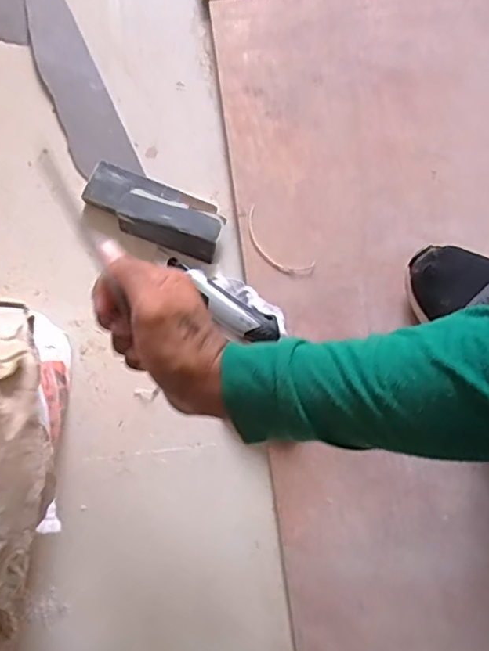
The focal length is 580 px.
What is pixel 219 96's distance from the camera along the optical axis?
71.7 centimetres

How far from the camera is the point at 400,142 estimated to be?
0.690 meters

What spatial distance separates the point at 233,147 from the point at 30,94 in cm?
26.6

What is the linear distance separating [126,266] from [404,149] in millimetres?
428

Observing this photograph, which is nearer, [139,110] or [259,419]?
[259,419]

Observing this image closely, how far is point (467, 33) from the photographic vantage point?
718 millimetres

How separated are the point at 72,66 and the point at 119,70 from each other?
5.8 cm

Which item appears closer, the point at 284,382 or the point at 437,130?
the point at 284,382

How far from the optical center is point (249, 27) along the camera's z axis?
2.368 ft

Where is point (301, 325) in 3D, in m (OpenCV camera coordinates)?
(0.063, 0.000, 0.636)

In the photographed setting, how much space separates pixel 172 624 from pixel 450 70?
71.8 centimetres

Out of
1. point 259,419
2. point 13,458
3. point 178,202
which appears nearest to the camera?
point 13,458

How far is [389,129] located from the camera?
693 millimetres

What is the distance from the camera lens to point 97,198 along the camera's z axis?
66.8 cm

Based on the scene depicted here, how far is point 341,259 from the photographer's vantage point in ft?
2.151

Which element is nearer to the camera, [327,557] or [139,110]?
[327,557]

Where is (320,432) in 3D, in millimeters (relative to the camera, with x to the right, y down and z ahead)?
(52, 73, 395)

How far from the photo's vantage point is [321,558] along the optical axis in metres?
0.593

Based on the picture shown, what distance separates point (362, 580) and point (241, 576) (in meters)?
0.124

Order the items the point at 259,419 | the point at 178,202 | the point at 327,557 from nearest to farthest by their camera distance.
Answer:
the point at 259,419 → the point at 327,557 → the point at 178,202

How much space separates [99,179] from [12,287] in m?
0.159

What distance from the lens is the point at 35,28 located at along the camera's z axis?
73.1 centimetres

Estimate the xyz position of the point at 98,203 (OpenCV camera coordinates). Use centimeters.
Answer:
(-16.8, -14.2, 66.7)
